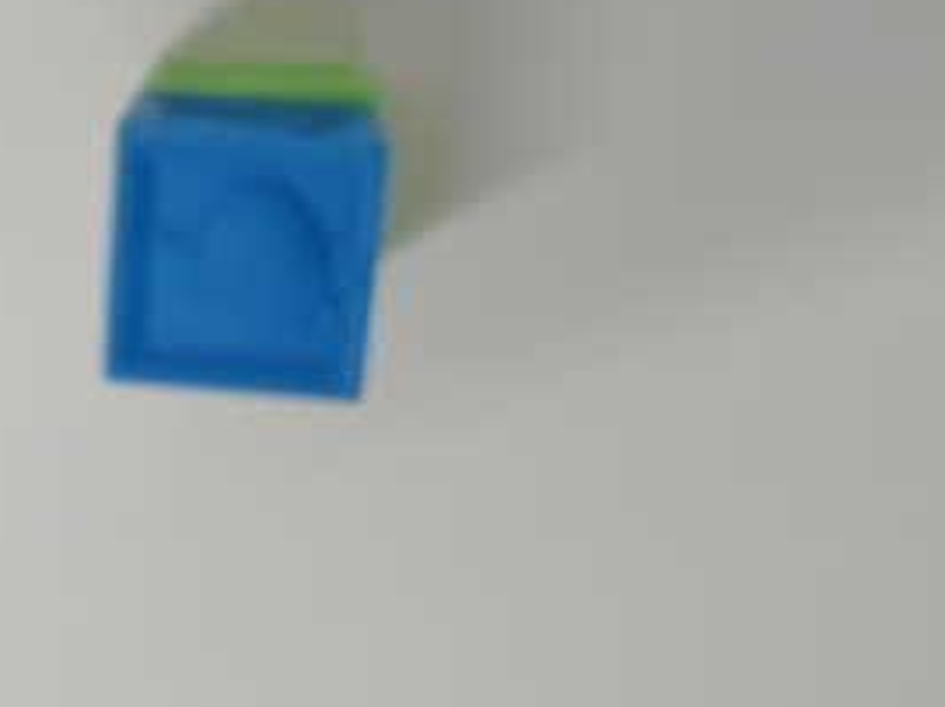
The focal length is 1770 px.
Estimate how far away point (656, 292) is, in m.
0.462
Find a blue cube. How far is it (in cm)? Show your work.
Location: (250, 208)
Edge pixels: (117, 234), (375, 252)
Span in the image = √((375 - 117)² + (252 - 234)²) = 259 px
True span ≈ 5.2 cm
Distance = focal length · true span / span in the image = 1770 · 5.2 / 259 = 35.5 cm
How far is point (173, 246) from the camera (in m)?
0.357
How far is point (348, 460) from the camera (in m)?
0.477
